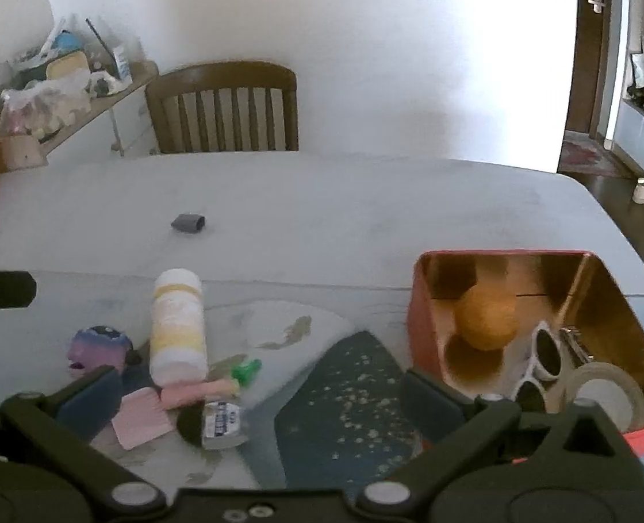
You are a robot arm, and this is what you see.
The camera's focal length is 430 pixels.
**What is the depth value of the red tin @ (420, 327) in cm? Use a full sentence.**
The red tin @ (420, 327) lies at roughly 31.6 centimetres from the camera.

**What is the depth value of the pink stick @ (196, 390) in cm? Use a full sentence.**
The pink stick @ (196, 390) lies at roughly 29.8 centimetres from the camera.

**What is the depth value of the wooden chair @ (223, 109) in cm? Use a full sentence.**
The wooden chair @ (223, 109) lies at roughly 119.6 centimetres from the camera.

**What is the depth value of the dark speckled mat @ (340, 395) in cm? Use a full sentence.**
The dark speckled mat @ (340, 395) lies at roughly 31.2 centimetres from the camera.

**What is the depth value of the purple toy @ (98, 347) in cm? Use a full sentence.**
The purple toy @ (98, 347) lies at roughly 29.4 centimetres from the camera.

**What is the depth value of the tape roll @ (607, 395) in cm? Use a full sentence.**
The tape roll @ (607, 395) lies at roughly 25.9 centimetres from the camera.

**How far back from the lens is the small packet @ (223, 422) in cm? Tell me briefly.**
The small packet @ (223, 422) is at a depth of 27.7 centimetres.

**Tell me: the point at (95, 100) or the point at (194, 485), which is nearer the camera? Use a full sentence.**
The point at (95, 100) and the point at (194, 485) differ in depth, and the closer of them is the point at (194, 485).

